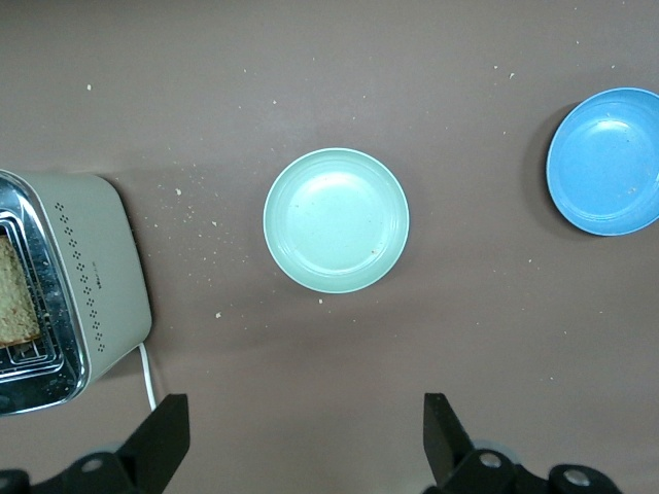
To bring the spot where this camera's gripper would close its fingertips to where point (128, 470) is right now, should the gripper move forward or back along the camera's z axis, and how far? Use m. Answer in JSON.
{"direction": "back", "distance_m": 0.055}

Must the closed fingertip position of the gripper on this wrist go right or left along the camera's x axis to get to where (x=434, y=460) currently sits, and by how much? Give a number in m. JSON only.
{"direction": "right", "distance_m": 0.044}

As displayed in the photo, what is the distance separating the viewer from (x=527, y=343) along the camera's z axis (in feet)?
1.963

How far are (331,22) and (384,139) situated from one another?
0.167 m

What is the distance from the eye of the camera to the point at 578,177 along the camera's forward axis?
551mm

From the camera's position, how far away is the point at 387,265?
0.558 metres

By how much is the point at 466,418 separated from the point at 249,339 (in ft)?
1.169

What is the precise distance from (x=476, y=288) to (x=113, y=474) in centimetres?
55.2

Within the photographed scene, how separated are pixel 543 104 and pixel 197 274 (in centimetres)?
53.7

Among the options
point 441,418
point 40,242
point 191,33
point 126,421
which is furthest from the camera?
point 126,421

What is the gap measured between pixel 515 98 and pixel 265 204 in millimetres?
373

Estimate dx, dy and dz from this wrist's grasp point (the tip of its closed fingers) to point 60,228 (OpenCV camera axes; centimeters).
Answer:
(-26.6, -8.5, 23.7)

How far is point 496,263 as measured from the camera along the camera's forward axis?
57.7 cm

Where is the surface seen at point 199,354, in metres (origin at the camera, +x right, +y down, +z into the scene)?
(-0.198, 0.153, 0.590)

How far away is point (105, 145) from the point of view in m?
0.538

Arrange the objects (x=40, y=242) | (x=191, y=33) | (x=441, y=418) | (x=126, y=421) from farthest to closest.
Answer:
1. (x=126, y=421)
2. (x=191, y=33)
3. (x=40, y=242)
4. (x=441, y=418)

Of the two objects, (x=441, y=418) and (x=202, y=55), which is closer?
(x=441, y=418)

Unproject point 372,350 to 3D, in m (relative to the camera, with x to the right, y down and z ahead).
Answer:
(0.059, 0.148, 0.595)

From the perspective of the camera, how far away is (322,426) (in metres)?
0.613

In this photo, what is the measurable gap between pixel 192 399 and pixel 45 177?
36.5cm

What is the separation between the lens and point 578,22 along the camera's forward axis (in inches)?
20.78

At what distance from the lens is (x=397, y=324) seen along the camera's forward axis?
58.9 centimetres

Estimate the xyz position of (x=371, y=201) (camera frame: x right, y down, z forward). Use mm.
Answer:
(53, -69, 554)

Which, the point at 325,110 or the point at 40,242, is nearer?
the point at 40,242

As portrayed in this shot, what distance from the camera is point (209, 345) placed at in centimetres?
58.8

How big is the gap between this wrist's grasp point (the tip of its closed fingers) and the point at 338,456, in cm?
52.6

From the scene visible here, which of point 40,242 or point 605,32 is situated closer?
point 40,242
